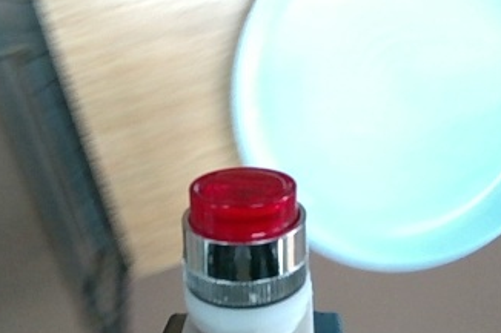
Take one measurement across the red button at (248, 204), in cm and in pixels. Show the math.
Actual size ≈ 2.5 cm
Opposite edges: (191, 204), (297, 204)
Apparent size = 297 − 191 = 106 px
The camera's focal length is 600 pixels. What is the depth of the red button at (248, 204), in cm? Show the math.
Distance from the camera = focal length × actual size / apparent size = 600 × 2.5 / 106 = 14.2 cm
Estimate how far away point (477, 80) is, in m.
0.326
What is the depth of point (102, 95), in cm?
28.4
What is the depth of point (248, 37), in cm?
28.6
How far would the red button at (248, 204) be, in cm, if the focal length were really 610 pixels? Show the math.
Distance from the camera = focal length × actual size / apparent size = 610 × 2.5 / 106 = 14.4 cm
